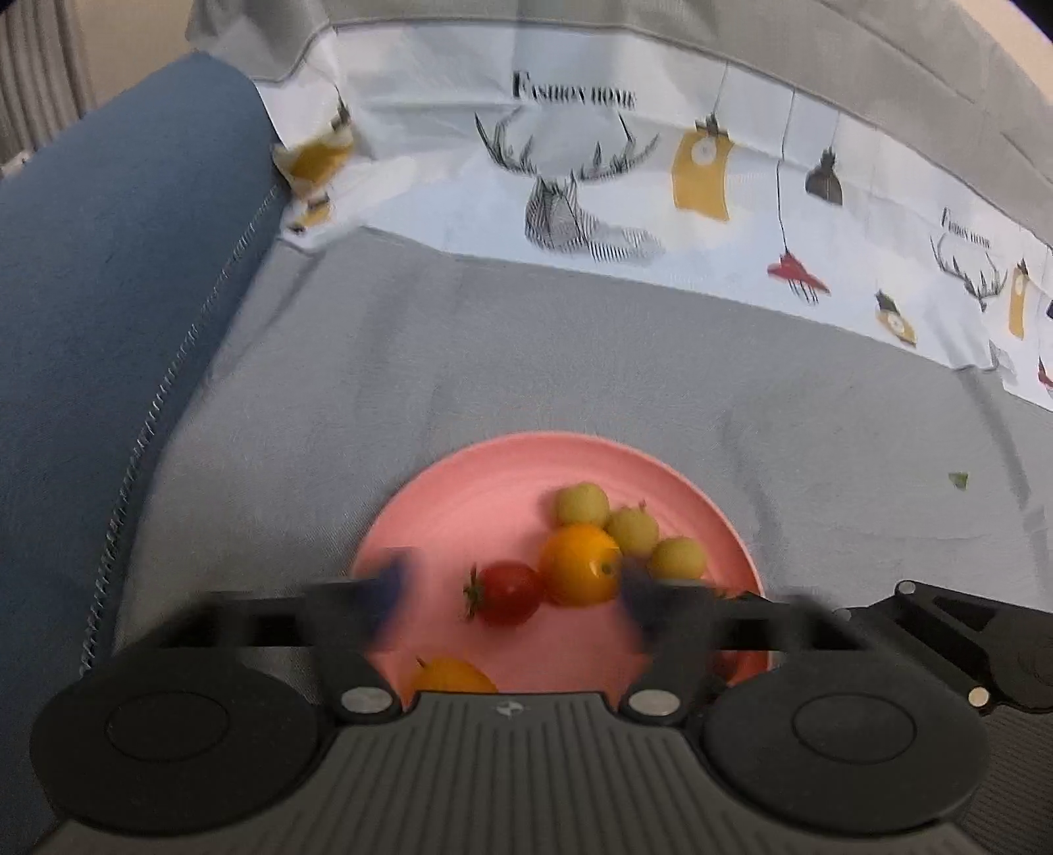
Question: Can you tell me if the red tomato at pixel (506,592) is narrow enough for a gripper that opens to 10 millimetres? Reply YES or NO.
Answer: NO.

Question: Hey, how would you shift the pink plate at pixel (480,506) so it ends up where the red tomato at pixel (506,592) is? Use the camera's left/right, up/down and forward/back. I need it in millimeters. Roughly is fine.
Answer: 13 millimetres right, then 32 millimetres down, then 41 millimetres back.

